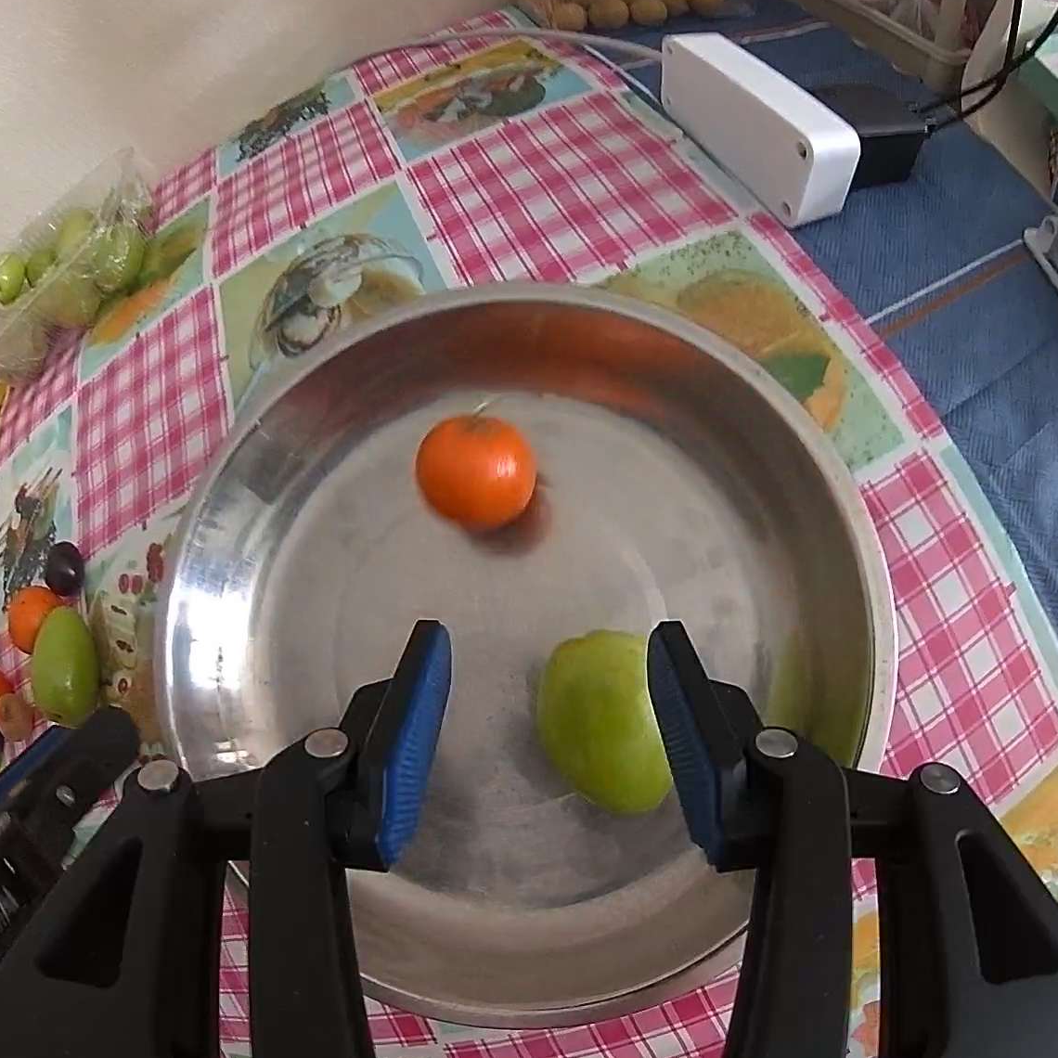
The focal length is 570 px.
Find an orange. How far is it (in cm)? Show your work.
Location: (476, 470)
Edge pixels: (414, 472), (537, 472)
Size in pixels = 537 - 414 = 123 px
True size ≈ 3.8 cm
Depth = focal length × true size / size in pixels = 570 × 3.8 / 123 = 17.6 cm
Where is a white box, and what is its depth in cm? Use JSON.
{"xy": [757, 115], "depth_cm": 18.5}
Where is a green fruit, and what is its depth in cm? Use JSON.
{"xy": [602, 723], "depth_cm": 13.5}
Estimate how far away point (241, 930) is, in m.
0.149
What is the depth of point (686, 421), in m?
0.175
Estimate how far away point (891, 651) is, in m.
0.121
